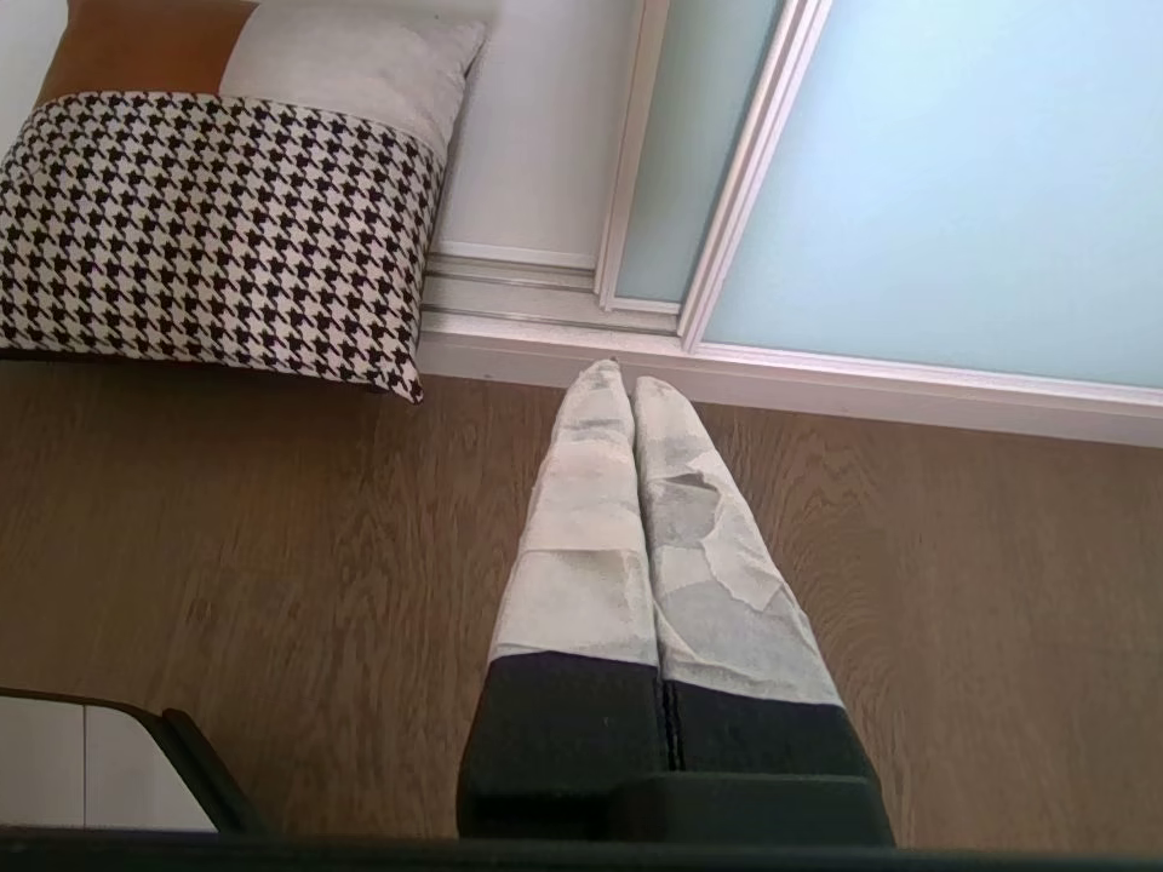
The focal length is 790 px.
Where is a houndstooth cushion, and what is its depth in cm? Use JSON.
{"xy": [196, 228], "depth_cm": 62.0}
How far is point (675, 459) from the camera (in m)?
0.102
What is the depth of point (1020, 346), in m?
0.703
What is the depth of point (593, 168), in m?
0.797
